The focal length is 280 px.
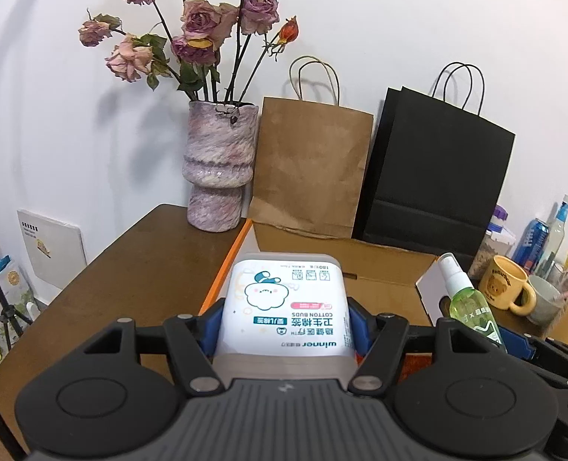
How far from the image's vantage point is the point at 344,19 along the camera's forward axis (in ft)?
1.378

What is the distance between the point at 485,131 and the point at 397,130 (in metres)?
0.177

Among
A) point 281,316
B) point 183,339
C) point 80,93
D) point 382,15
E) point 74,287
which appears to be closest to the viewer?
point 183,339

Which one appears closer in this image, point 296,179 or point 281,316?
point 281,316

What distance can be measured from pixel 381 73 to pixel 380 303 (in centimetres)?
43.2

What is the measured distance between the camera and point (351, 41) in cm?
44.0

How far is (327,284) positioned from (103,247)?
2.746 ft

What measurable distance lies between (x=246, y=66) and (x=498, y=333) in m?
0.575

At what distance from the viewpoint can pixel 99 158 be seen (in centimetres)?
60.5

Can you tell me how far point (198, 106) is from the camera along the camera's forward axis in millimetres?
412

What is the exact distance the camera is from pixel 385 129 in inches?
17.46

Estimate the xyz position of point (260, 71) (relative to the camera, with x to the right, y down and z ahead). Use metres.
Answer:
(-0.047, -0.318, 0.488)

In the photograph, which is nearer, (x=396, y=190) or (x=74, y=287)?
(x=74, y=287)

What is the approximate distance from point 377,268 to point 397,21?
1.616 ft

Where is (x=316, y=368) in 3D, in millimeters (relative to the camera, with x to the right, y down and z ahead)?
(13, 55, 101)

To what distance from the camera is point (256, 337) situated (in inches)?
4.34

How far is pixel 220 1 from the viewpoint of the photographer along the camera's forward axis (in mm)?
421

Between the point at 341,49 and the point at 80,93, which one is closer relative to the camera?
the point at 341,49

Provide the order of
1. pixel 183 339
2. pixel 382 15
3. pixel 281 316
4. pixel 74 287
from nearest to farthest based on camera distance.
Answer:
pixel 183 339, pixel 281 316, pixel 74 287, pixel 382 15

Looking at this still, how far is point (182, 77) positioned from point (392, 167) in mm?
387

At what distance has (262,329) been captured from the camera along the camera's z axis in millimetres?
113

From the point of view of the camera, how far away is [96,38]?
0.325 metres

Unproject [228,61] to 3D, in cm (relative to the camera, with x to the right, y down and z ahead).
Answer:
(-11.4, -34.5, 48.3)
